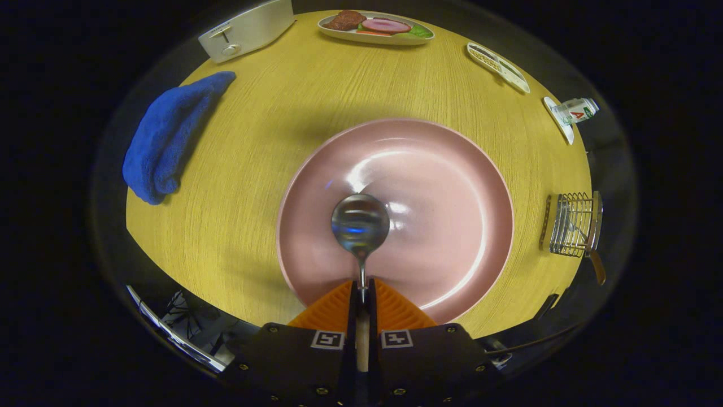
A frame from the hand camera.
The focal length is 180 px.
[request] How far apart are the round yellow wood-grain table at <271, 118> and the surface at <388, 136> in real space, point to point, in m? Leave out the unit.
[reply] 0.125
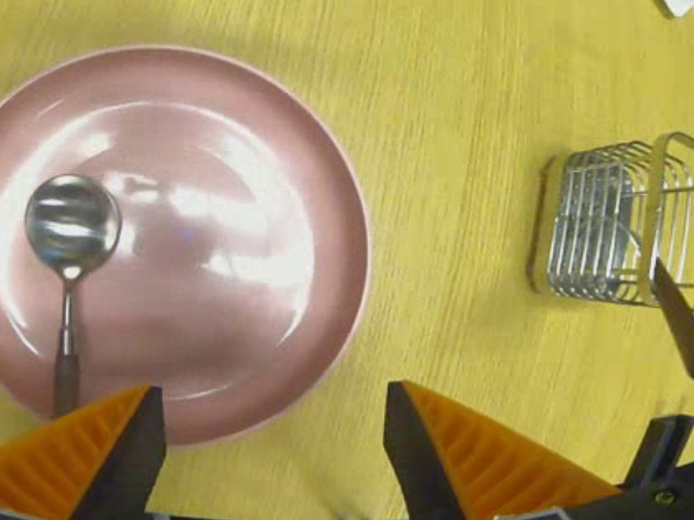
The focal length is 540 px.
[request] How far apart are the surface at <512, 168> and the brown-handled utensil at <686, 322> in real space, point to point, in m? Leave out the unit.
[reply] 0.171
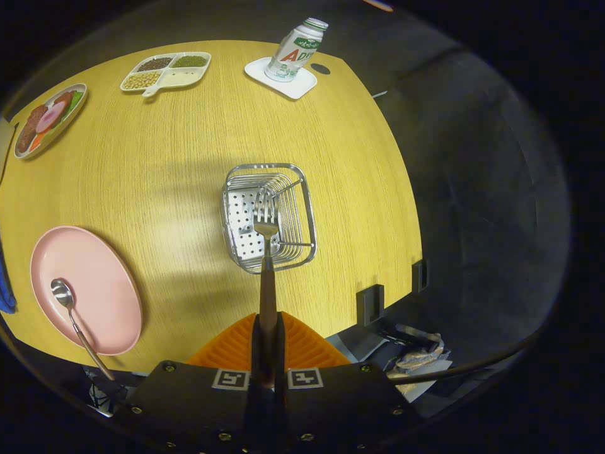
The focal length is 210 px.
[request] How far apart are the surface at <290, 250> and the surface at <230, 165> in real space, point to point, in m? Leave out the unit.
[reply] 0.161
